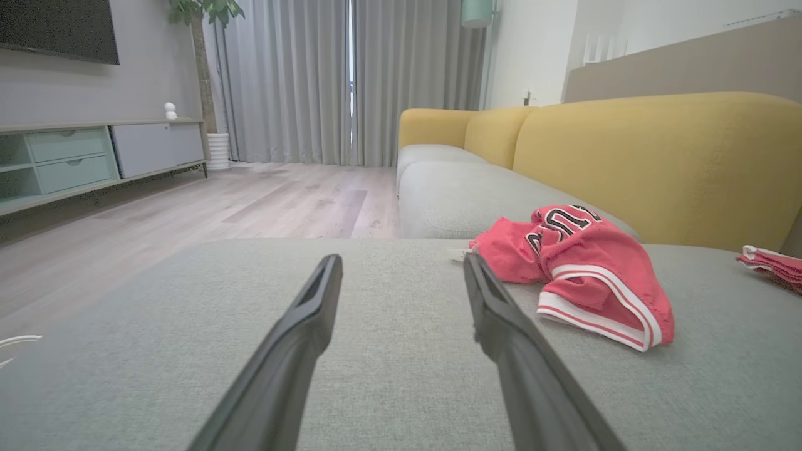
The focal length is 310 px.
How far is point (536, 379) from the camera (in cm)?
6.3
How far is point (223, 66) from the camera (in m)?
3.368
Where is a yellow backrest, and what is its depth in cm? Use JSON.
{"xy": [683, 161], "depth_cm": 68.8}
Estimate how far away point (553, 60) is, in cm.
189.9
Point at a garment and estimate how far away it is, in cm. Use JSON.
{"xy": [569, 251], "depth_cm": 31.0}
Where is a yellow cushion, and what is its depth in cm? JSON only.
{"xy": [494, 126], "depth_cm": 204.1}
